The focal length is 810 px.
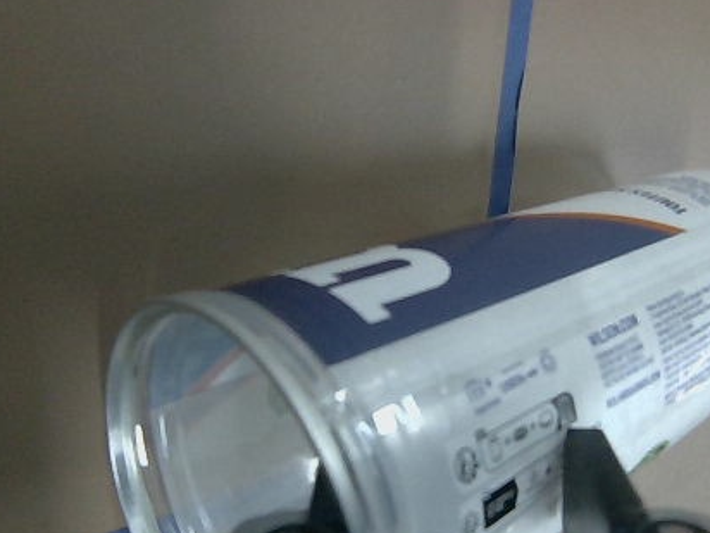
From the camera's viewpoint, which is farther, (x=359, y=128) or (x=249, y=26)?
(x=359, y=128)

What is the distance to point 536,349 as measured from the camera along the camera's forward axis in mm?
141

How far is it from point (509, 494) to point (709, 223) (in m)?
0.098

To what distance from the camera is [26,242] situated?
0.152 meters

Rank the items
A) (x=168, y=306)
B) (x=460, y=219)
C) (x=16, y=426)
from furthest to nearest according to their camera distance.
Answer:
1. (x=460, y=219)
2. (x=16, y=426)
3. (x=168, y=306)

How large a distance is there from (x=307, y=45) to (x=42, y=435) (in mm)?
99

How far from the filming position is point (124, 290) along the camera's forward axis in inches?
6.55

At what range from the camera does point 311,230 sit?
0.194 meters

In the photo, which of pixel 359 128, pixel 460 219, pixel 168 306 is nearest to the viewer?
pixel 168 306

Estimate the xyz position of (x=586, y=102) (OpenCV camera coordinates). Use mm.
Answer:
(74, -52, 254)

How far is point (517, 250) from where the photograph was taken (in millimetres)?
157

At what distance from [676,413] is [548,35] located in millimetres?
120

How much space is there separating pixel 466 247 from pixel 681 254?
5.7 cm

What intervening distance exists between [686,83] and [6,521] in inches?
10.23

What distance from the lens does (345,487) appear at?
11.4 cm

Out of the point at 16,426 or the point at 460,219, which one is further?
the point at 460,219

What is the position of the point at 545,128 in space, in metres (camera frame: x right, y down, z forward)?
(0.058, -0.042, 0.244)

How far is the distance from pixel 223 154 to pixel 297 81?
0.024m

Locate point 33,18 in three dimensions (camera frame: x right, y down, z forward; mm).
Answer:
(-56, -43, 145)

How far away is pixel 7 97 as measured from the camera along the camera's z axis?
0.475ft

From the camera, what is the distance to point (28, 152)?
0.488ft

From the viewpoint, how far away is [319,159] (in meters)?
0.191
